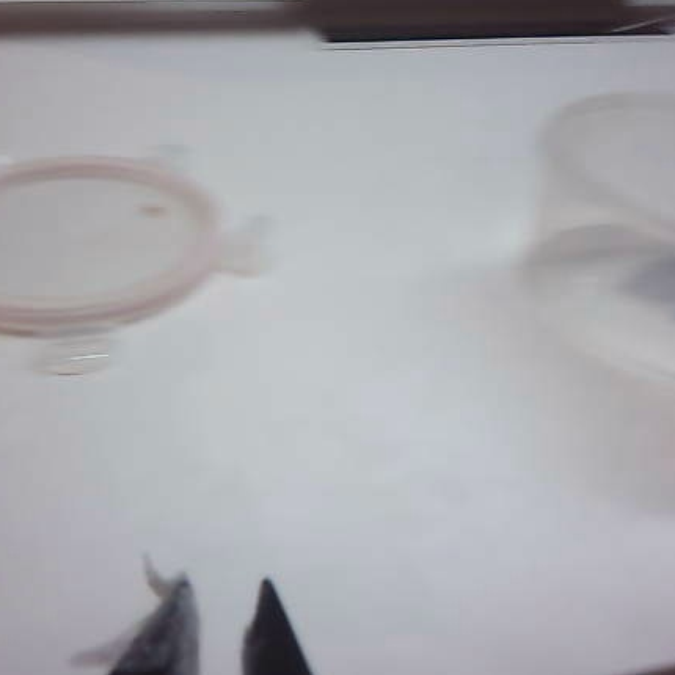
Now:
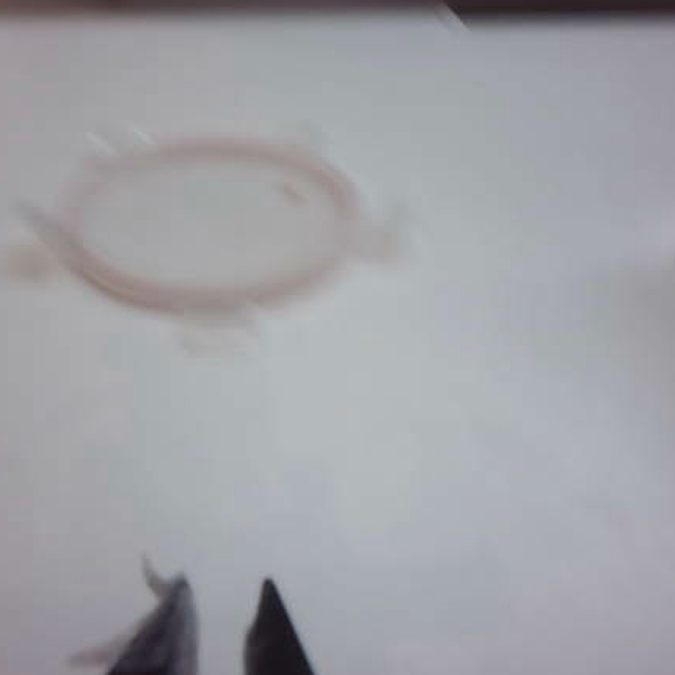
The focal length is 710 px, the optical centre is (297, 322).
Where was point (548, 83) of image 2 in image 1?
[403, 100]
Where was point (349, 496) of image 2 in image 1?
[207, 504]
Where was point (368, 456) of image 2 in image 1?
[226, 463]
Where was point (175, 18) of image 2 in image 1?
[36, 41]
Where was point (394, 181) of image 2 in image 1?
[257, 196]
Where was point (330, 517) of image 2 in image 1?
[187, 526]
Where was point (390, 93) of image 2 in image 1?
[253, 112]
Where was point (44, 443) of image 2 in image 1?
out of view
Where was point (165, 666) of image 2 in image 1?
on the gripper
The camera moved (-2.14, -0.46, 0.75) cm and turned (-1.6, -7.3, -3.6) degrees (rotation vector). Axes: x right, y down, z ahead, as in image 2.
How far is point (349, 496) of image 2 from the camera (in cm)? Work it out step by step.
Same point in image 1: (207, 504)
Lens distortion: small
With the camera's turn undone = (207, 504) rotated by (1.6, 7.3, 3.6) degrees = (288, 478)
Shift in x = 288 - 349 = -61 px
Pixels from centre = 288 - 297 = -9 px
Depth = (focal length * move right - pixels from centre * move ahead) / shift = (710 * (-2.14) - (-9) * 0.75) / (-61) = (-1519.4 - (-6.75)) / (-61) = -1512.65 / (-61) = 24.8 cm
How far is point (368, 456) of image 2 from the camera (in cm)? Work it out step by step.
Same point in image 1: (226, 463)
Lens distortion: small
With the camera's turn undone = (226, 463) rotated by (1.6, 7.3, 3.6) degrees = (309, 440)
Shift in x = 309 - 368 = -59 px
Pixels from centre = 309 - 297 = 12 px
Depth = (focal length * move right - pixels from centre * move ahead) / shift = (710 * (-2.14) - 12 * 0.75) / (-59) = (-1519.4 - 9) / (-59) = -1528.4 / (-59) = 25.9 cm
